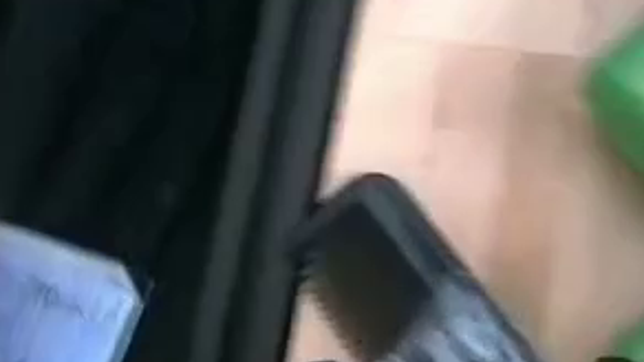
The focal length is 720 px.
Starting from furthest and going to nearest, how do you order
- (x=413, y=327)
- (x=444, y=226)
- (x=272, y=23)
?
1. (x=272, y=23)
2. (x=444, y=226)
3. (x=413, y=327)

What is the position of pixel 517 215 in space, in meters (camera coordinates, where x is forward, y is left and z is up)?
(0.146, -0.041, -0.007)

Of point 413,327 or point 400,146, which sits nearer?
point 413,327

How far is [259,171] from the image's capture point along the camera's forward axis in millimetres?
166

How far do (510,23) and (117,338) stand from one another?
0.378 feet

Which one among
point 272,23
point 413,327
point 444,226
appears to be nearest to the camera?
point 413,327

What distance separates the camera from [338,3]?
0.171 meters

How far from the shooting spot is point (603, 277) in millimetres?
138

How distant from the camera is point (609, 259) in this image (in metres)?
0.138

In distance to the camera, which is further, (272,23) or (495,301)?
(272,23)

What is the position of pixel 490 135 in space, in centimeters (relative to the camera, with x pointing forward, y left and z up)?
(15.3, -3.7, 1.0)

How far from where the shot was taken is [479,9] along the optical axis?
0.531 feet

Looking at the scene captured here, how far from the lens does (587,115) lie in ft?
0.486

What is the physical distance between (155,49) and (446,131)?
0.252ft

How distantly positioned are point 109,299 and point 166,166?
0.112ft

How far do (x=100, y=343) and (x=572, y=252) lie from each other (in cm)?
11.0

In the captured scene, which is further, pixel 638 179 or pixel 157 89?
pixel 157 89

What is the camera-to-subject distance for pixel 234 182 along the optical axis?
16.8cm

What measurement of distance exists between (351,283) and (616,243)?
0.179ft

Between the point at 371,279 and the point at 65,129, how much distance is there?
97mm

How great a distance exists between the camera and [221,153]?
0.173m

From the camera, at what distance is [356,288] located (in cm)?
13.6

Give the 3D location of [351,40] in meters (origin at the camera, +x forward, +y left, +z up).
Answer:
(0.169, -0.007, 0.032)
